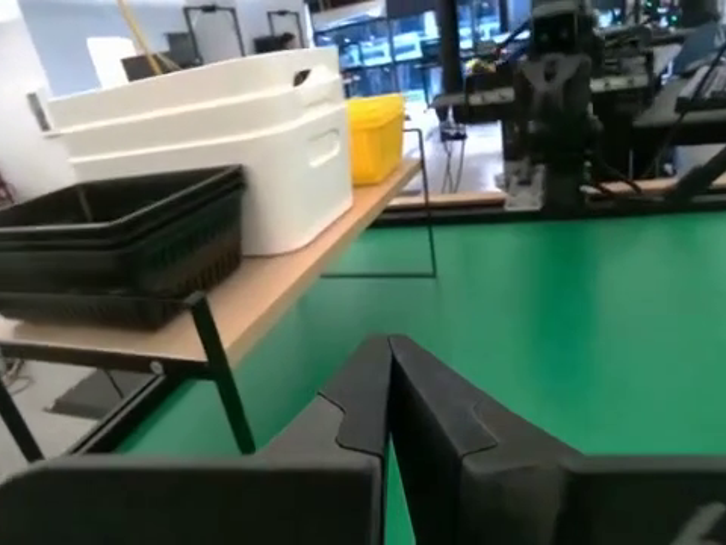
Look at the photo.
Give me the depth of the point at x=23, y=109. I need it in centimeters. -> ~391.5 centimeters
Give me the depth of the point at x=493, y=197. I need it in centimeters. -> ~85.5 centimeters
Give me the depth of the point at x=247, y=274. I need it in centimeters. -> ~32.5 centimeters
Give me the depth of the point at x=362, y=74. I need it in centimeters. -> ~448.8 centimeters
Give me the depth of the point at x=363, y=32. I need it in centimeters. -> ~435.5 centimeters
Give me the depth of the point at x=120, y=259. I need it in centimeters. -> ~23.2 centimeters
